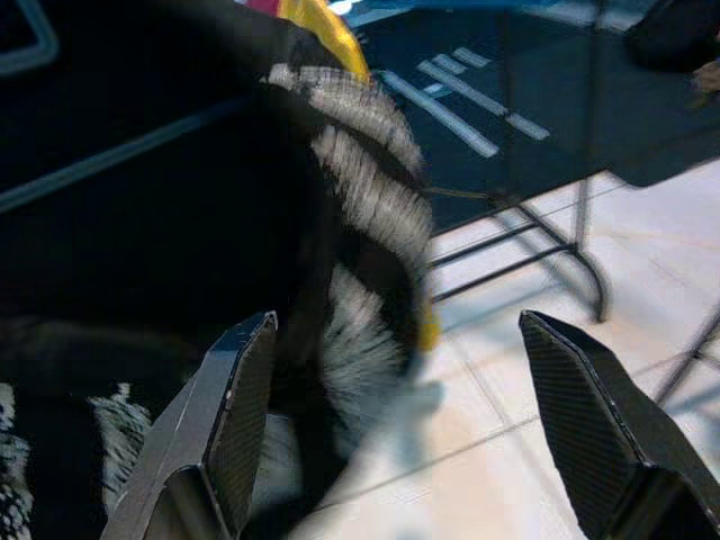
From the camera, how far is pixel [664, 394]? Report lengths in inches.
About 31.9 in.

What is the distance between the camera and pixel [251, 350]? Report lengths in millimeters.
About 93 mm.

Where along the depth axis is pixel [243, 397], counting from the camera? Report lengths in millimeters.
About 84 mm.

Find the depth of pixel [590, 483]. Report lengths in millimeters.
About 81 mm.

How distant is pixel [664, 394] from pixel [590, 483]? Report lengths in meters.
About 0.906 m.

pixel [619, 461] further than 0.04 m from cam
Yes.

